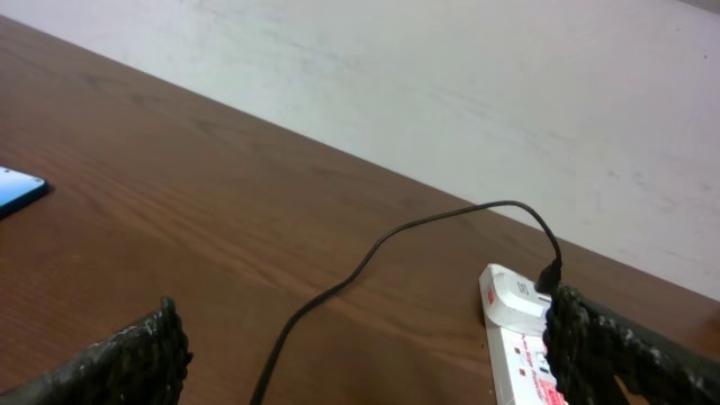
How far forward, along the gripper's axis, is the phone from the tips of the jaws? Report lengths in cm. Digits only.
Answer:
22.0
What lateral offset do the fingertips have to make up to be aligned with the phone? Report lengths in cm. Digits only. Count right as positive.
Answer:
-29.4
